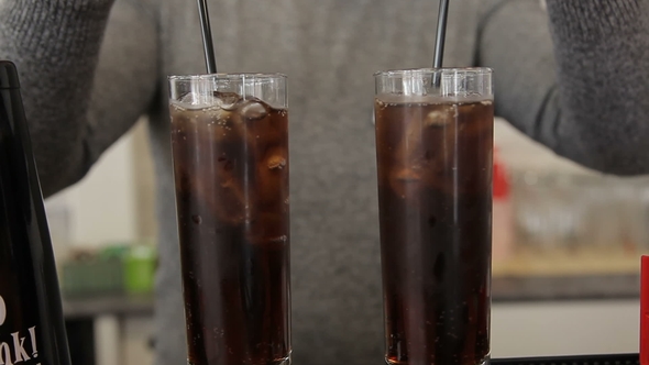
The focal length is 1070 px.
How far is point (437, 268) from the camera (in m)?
0.59
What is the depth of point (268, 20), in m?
0.77
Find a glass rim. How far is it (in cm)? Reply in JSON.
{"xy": [227, 76], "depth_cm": 57.6}
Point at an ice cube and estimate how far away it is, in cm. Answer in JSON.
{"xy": [197, 101], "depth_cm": 58.1}
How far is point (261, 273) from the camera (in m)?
0.59
